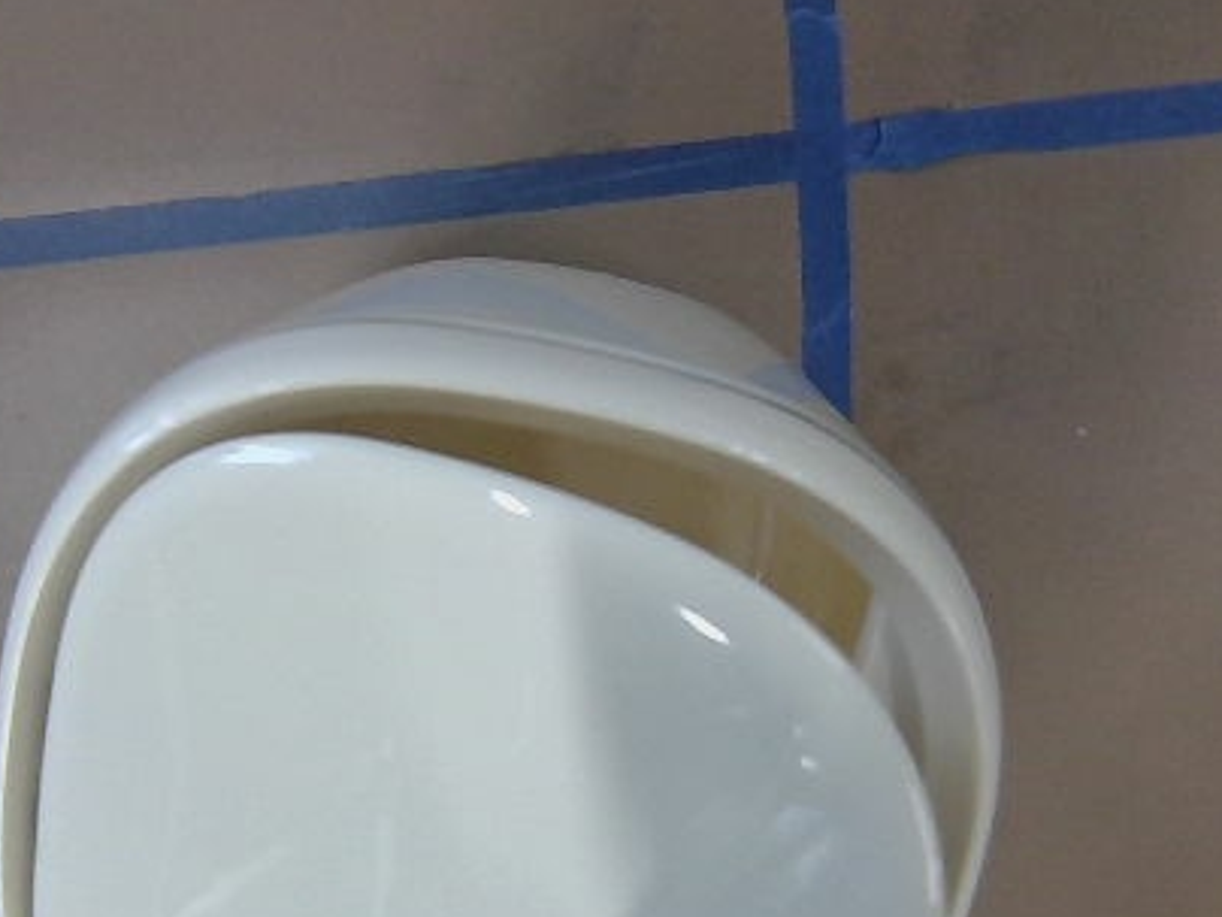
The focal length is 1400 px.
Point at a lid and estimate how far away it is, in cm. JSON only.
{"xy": [424, 749], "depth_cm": 16.6}
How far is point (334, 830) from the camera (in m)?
0.172
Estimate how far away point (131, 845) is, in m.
0.177
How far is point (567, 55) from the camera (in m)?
0.275
